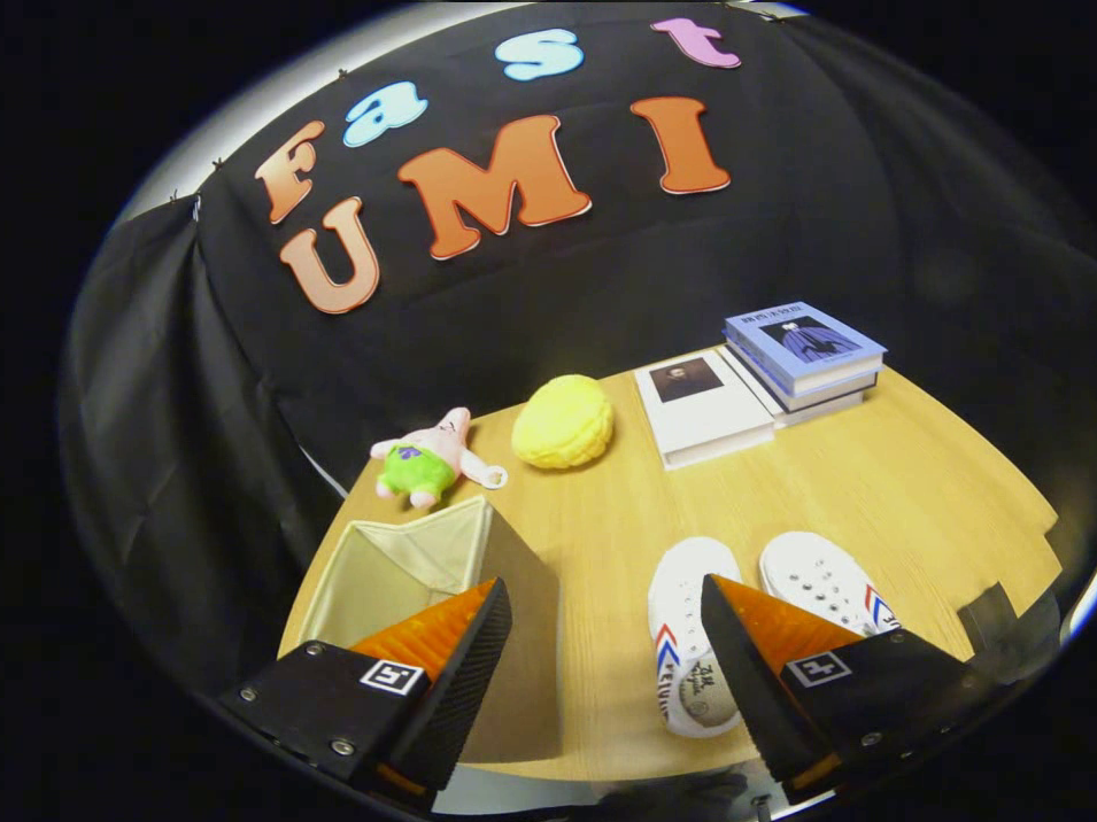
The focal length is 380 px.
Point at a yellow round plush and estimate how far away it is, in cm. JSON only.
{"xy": [564, 423], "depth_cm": 50.0}
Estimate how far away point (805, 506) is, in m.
0.363
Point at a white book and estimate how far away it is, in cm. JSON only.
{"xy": [708, 415], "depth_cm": 50.4}
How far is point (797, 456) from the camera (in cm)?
43.3
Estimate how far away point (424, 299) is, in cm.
71.6
